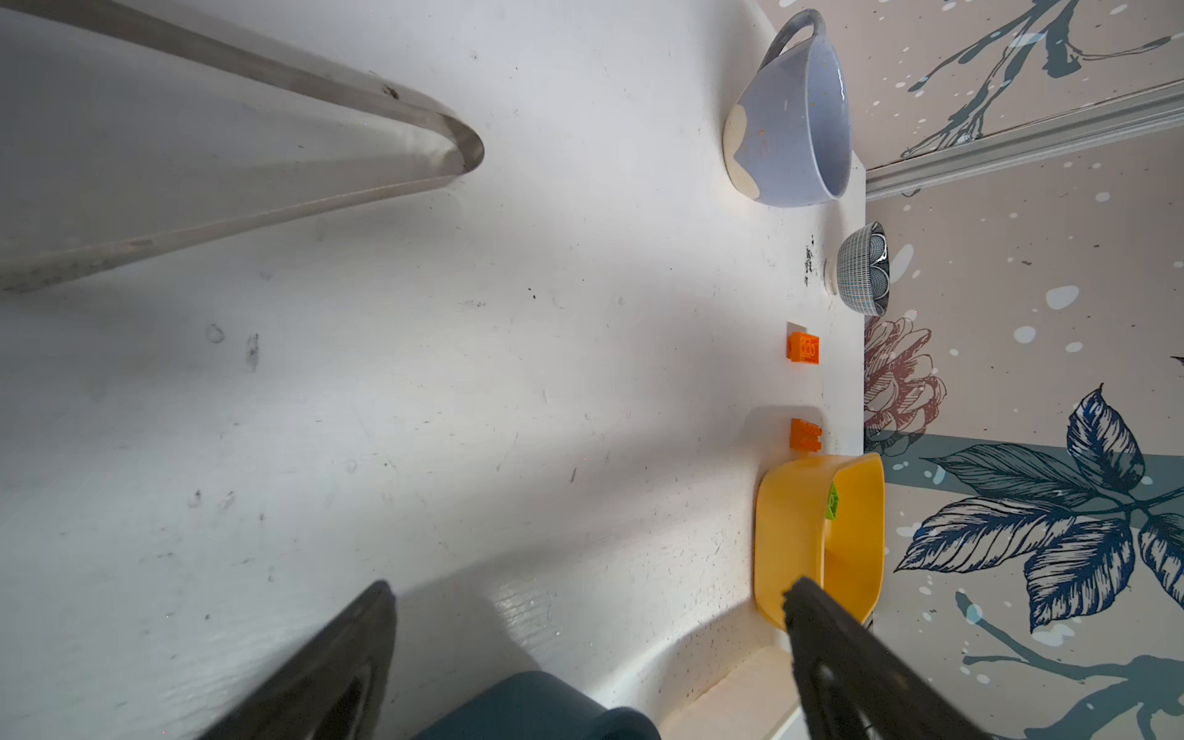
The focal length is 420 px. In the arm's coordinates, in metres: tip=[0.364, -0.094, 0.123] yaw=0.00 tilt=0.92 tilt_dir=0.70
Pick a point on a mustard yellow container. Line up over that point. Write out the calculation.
Mustard yellow container: at (803, 543)
Going straight down, the gripper lands at: (396, 508)
Offset right in the picture ~ 0.321 m
Offset up in the picture ~ -0.077 m
Picture right, in the arm's axes = (cos(yaw), sin(yaw)) = (cos(0.00), sin(0.00)) = (1.000, 0.000)
Picture up, in the arm's axes = (-sin(yaw), cos(yaw)) = (0.000, 1.000)
Move = offset right * picture right + offset up * picture up = 0.321 * (1.000, 0.000) + (-0.077) * (0.000, 1.000) = (0.321, -0.077) m
Goal = tip + move = (0.364, -0.094) + (0.321, -0.077) = (0.685, -0.171) m
Distance to move = sqrt(0.321**2 + (-0.077)**2) = 0.330 m
Lined up already (within 0.02 m)? 0.330 >= 0.02, so no
